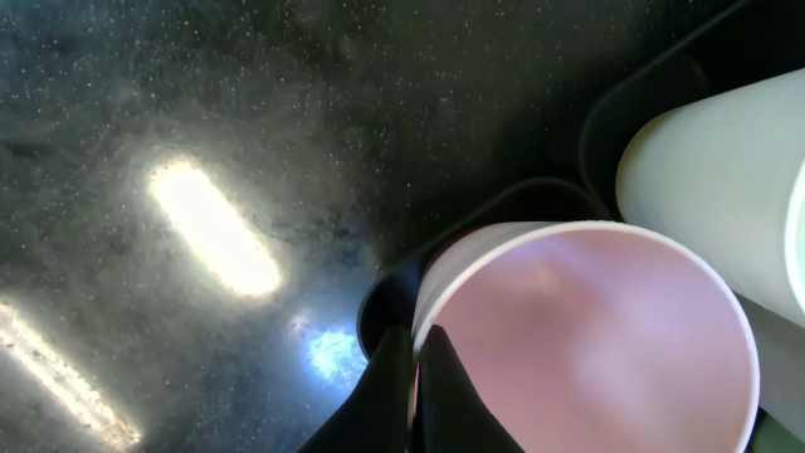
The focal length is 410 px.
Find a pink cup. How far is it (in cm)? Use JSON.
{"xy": [591, 318], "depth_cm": 12.6}
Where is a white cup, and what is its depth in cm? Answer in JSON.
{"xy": [711, 176], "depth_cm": 10.7}
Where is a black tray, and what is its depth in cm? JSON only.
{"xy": [541, 200], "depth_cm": 16.8}
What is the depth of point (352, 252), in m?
0.164
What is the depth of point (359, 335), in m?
0.169
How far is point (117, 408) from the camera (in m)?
0.164
